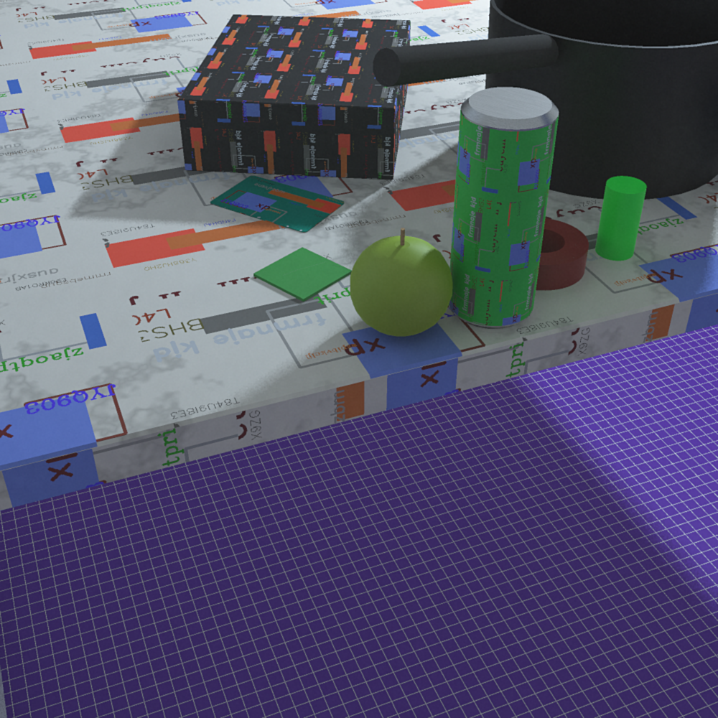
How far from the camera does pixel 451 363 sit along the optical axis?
0.57 metres

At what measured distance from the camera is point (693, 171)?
2.382ft

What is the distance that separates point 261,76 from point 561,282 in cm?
30.5

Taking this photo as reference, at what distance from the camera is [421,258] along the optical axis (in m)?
0.55

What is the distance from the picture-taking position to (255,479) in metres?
1.59

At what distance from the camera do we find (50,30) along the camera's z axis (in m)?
1.03

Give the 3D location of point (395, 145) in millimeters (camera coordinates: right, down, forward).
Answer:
(29, -166, 759)

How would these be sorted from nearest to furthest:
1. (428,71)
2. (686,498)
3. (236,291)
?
1. (428,71)
2. (236,291)
3. (686,498)

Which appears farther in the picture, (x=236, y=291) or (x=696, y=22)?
(x=696, y=22)

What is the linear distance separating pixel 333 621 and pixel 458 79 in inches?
30.73

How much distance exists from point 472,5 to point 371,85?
0.42m

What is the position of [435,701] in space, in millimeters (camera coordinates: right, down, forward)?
(99, 443, 1259)

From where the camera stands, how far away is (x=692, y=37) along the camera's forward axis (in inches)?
31.71

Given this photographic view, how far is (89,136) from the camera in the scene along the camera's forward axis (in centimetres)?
81.4

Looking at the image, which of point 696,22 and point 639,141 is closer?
point 639,141

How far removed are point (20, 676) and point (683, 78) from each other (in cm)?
109.9

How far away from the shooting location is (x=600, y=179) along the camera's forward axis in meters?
0.72
